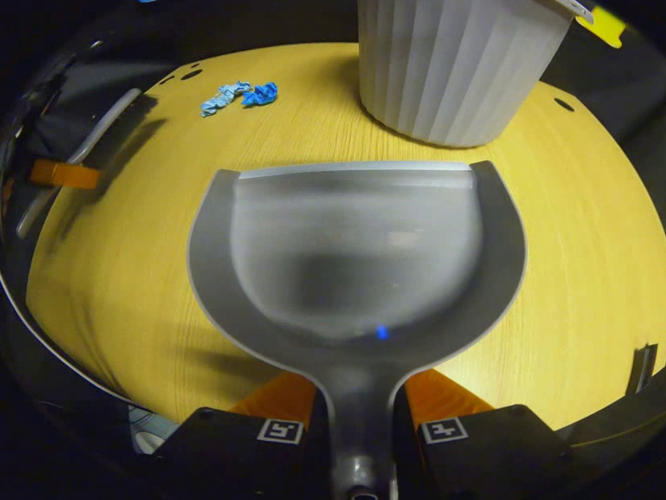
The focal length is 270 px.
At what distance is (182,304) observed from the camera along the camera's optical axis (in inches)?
7.16

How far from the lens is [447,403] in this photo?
0.08m

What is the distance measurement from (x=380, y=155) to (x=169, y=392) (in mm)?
306

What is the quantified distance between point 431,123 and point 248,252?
198mm

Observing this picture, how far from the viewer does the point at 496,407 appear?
0.13m

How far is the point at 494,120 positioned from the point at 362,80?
14.2cm

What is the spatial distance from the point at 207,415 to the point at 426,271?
5.85 inches

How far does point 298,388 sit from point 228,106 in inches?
15.30

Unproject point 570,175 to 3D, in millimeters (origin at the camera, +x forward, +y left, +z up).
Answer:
(205, -289, 103)

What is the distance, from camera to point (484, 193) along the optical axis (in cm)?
15.7

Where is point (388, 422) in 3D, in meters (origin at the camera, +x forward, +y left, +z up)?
(0.078, -0.020, -0.077)

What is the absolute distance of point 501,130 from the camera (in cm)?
19.8

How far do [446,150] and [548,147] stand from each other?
17.1cm

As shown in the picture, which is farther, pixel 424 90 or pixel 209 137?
pixel 209 137

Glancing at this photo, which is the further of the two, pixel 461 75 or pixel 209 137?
pixel 209 137

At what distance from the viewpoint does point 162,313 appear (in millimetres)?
179

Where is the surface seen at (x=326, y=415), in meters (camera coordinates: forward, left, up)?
(0.080, 0.004, -0.071)

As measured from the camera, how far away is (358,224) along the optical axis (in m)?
0.17

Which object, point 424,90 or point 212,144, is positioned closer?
point 424,90

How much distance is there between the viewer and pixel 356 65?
13.22 inches

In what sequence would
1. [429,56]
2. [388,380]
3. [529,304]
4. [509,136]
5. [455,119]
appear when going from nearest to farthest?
[388,380], [429,56], [529,304], [455,119], [509,136]

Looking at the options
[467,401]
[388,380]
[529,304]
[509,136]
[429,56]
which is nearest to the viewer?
[467,401]

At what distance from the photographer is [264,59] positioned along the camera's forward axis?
391 mm
